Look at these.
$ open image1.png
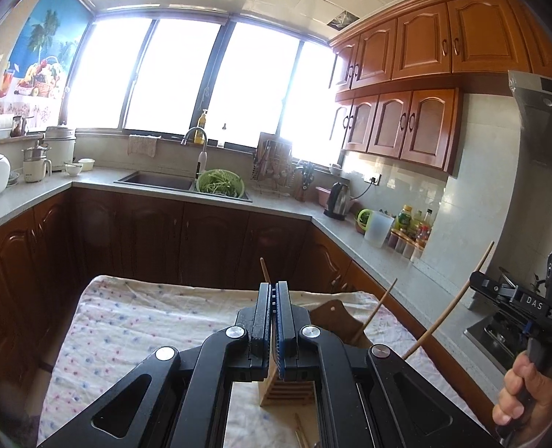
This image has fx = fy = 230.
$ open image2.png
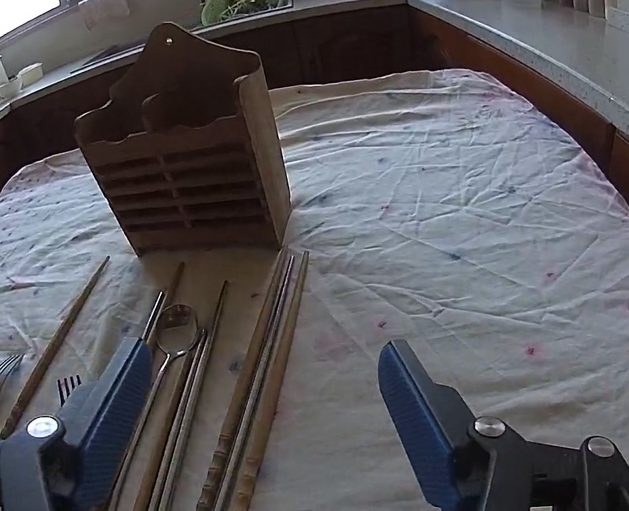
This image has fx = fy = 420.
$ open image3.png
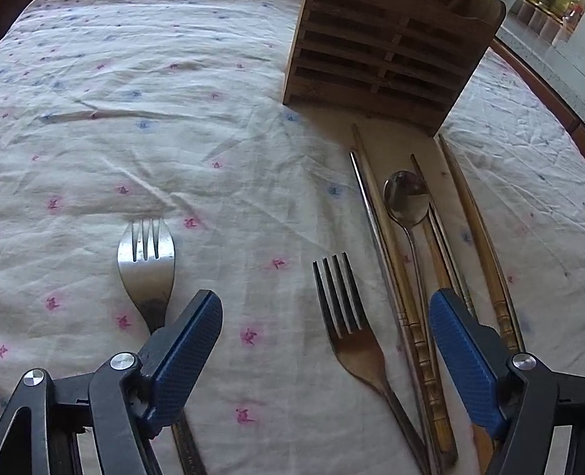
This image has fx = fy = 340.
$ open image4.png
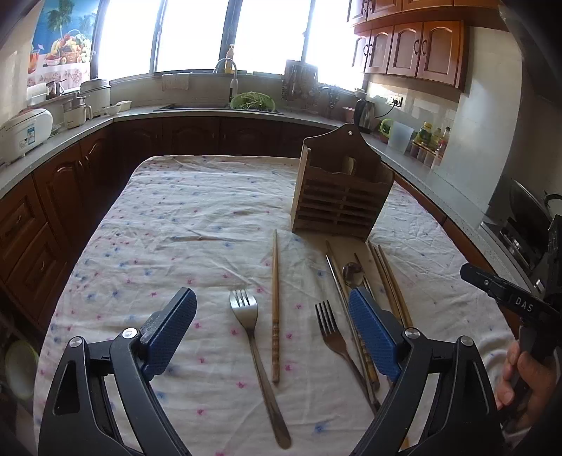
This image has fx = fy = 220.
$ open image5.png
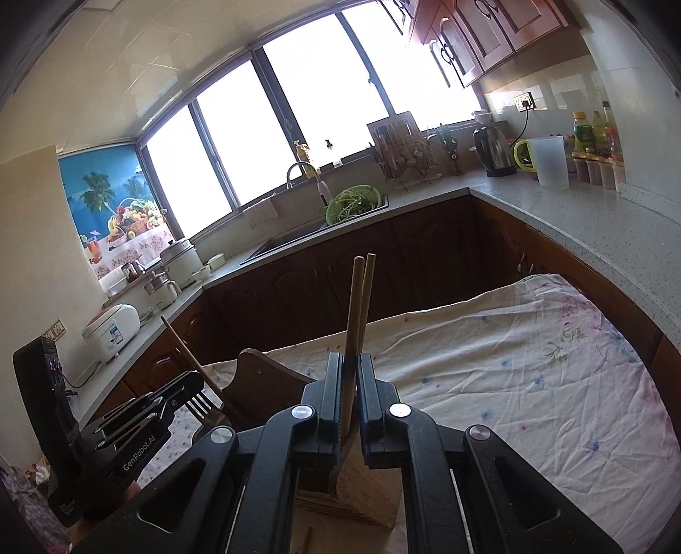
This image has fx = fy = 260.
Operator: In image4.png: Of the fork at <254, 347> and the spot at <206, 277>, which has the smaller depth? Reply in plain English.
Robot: Between the fork at <254, 347> and the spot at <206, 277>, the one closer to the camera is the fork at <254, 347>.
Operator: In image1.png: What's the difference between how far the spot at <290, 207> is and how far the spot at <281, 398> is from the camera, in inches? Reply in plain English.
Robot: The spot at <290, 207> is farther from the camera than the spot at <281, 398> by 43.4 inches.
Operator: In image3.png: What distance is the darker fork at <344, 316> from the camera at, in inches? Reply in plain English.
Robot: The distance between the lens and the darker fork at <344, 316> is 6.4 inches.
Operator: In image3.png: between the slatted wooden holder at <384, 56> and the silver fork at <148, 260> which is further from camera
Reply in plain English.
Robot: Checking the slatted wooden holder at <384, 56> against the silver fork at <148, 260>, the farther from the camera turns out to be the slatted wooden holder.
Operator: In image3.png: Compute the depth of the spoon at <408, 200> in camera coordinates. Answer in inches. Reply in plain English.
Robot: The range from the camera to the spoon at <408, 200> is 8.1 inches.
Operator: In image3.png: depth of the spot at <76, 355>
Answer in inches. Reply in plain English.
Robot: The spot at <76, 355> lies at roughly 4.9 inches from the camera.
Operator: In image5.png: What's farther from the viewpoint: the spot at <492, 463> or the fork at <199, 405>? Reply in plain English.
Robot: Between the spot at <492, 463> and the fork at <199, 405>, the greater distance from the camera belongs to the fork at <199, 405>.
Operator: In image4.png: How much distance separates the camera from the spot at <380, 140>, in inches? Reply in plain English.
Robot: The range from the camera to the spot at <380, 140> is 43.9 inches.
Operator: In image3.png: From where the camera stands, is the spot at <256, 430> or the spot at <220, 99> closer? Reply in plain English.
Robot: Looking at the spot at <256, 430> and the spot at <220, 99>, the camera sits closer to the spot at <256, 430>.
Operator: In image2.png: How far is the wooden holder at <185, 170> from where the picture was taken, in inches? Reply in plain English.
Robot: In camera coordinates, the wooden holder at <185, 170> has a depth of 11.6 inches.
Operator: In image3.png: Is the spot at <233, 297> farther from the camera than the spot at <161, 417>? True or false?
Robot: true
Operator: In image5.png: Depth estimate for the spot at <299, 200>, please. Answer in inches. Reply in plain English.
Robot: Relative to the camera, the spot at <299, 200> sits at a depth of 61.3 inches.
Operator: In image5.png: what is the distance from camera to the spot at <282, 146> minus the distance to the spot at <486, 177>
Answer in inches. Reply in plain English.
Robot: Compared with the spot at <486, 177>, the spot at <282, 146> is farther from the lens by 25.4 inches.
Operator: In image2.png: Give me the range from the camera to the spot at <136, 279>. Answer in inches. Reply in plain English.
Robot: The scene depth at the spot at <136, 279> is 13.0 inches.
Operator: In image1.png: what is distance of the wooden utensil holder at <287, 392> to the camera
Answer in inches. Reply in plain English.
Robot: The depth of the wooden utensil holder at <287, 392> is 10.0 inches.
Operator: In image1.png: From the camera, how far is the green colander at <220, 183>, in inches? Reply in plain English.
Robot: From the lens, the green colander at <220, 183> is about 53.7 inches away.
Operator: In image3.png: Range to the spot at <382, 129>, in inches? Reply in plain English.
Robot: The spot at <382, 129> has a depth from the camera of 10.4 inches.
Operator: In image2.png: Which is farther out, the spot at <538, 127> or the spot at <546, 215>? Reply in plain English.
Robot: Measured from the camera, the farther of the spot at <538, 127> and the spot at <546, 215> is the spot at <538, 127>.
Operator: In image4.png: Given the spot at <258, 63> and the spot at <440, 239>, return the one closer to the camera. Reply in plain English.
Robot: The nearer to the camera, of the spot at <258, 63> and the spot at <440, 239>, is the spot at <440, 239>.
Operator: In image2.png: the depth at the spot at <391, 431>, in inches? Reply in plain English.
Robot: From the lens, the spot at <391, 431> is about 8.0 inches away.
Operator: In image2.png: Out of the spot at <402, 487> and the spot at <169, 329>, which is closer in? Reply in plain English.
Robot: The nearer to the camera, of the spot at <402, 487> and the spot at <169, 329>, is the spot at <402, 487>.
